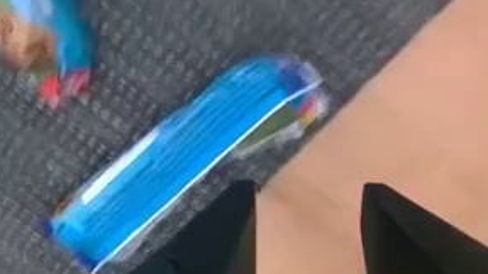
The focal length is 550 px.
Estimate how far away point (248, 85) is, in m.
0.200
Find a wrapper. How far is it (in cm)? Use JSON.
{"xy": [263, 102], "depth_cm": 19.7}
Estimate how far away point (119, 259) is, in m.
0.258
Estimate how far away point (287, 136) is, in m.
0.218
